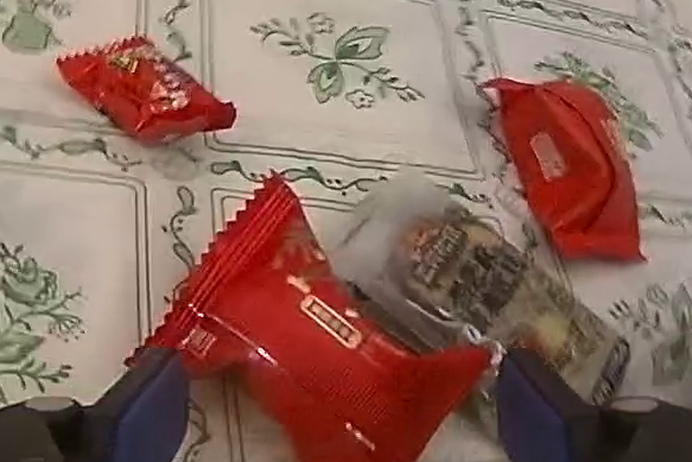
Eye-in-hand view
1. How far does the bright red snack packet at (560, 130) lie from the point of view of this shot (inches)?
10.2 inches
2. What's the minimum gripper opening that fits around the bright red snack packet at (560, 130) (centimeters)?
3.2 centimeters
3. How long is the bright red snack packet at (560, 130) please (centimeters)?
5.6 centimeters
